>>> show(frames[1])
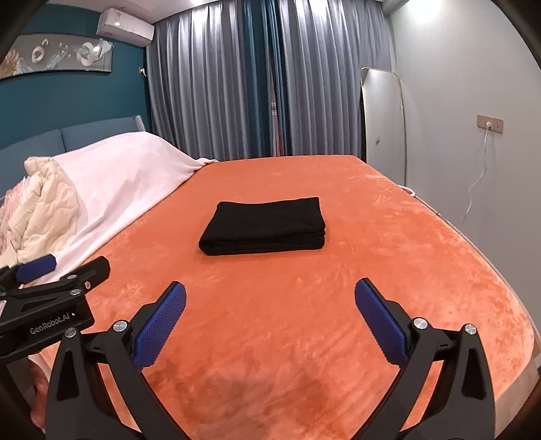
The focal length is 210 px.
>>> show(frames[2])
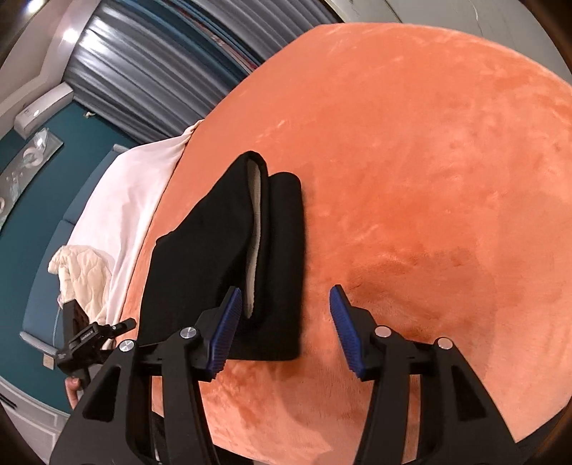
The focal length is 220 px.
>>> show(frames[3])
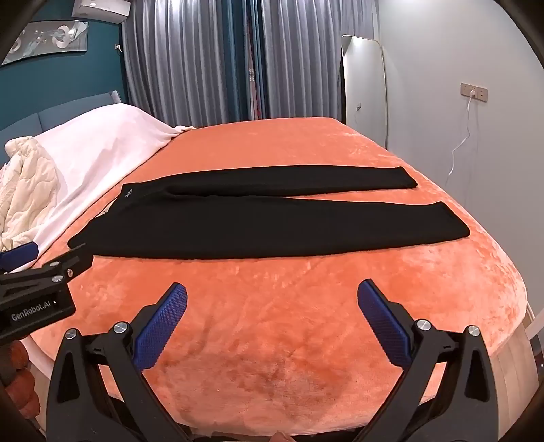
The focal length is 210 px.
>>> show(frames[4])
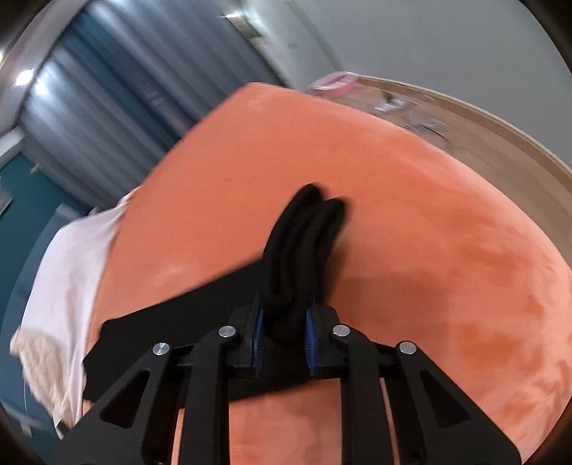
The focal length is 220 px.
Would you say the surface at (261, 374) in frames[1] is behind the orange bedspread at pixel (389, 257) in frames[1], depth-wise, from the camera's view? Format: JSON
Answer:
{"estimate": false}
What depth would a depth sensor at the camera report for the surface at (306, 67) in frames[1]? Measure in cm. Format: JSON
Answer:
{"estimate_cm": 169.1}
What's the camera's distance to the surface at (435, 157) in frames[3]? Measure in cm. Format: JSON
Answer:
{"estimate_cm": 127.1}
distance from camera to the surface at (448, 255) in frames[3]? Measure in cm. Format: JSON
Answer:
{"estimate_cm": 26.9}
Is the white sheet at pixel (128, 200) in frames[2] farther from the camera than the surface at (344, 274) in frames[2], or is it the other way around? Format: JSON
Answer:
{"estimate": "white sheet at pixel (128, 200) in frames[2]"}
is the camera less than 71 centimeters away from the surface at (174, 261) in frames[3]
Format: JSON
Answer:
{"estimate": true}
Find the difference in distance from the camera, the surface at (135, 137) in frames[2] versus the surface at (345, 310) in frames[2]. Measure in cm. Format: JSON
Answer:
{"estimate_cm": 198.6}
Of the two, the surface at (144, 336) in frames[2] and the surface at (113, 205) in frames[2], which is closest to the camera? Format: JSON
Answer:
{"estimate": "surface at (144, 336) in frames[2]"}
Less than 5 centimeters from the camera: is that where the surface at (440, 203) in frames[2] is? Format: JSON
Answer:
{"estimate": false}
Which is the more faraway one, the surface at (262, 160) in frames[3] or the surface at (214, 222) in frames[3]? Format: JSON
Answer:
{"estimate": "surface at (262, 160) in frames[3]"}
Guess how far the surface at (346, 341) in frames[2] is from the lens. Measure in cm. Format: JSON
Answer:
{"estimate_cm": 8.5}
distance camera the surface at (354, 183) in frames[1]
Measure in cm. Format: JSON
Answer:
{"estimate_cm": 90.7}
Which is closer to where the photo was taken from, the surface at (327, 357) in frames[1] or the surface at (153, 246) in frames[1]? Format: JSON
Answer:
{"estimate": "surface at (327, 357) in frames[1]"}
